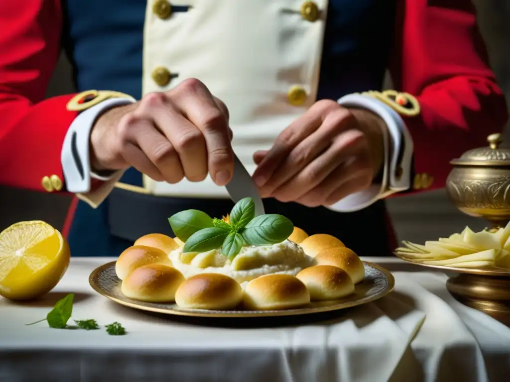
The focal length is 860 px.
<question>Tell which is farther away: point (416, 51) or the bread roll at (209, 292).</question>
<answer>Point (416, 51).</answer>
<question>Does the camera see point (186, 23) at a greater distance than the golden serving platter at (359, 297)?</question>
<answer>Yes.</answer>
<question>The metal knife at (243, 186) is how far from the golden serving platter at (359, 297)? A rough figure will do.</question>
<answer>25 cm.</answer>
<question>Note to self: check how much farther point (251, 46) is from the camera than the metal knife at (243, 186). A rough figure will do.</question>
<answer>26 cm.</answer>
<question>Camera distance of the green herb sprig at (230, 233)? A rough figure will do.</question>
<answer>88 cm.</answer>
